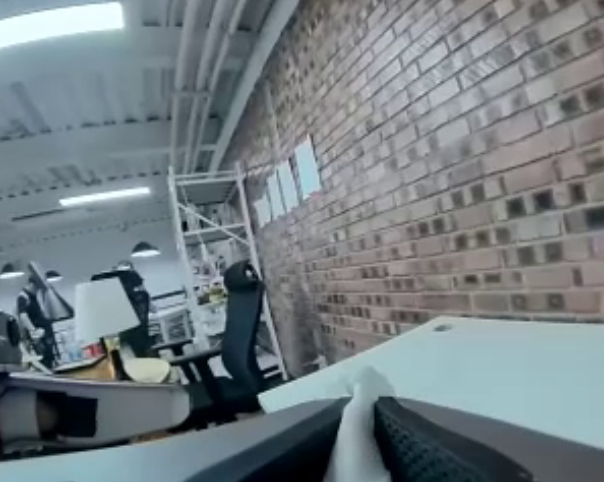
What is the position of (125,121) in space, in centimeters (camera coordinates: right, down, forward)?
(-206.9, -135.7, 331.0)

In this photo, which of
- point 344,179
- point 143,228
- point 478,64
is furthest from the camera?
point 143,228

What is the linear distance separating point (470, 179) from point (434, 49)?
0.408 metres

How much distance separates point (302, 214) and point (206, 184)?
1326 millimetres

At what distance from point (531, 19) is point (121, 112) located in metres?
3.750

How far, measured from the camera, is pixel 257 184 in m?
2.477

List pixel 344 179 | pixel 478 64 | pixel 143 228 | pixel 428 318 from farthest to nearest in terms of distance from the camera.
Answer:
pixel 143 228 > pixel 344 179 > pixel 428 318 > pixel 478 64

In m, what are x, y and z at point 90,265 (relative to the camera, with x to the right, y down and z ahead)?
(-2.907, 0.314, 3.948)

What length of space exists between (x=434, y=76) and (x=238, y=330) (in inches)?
59.80

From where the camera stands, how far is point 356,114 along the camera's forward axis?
115.2 cm

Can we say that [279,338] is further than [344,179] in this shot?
Yes

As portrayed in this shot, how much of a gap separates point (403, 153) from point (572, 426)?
0.880 m

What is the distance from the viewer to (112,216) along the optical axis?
4046 millimetres

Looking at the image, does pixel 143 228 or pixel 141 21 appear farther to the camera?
pixel 143 228

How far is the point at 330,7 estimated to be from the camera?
47.13 inches

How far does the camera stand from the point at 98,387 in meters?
0.136

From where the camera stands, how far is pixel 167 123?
3.499 m

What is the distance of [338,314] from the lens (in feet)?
5.111

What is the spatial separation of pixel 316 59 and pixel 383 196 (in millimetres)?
806

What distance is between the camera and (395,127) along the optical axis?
3.168 feet

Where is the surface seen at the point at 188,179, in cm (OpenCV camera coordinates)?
(-98.9, -52.1, 263.7)

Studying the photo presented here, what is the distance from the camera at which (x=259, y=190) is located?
2.450 metres

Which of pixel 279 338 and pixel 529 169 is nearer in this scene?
pixel 529 169
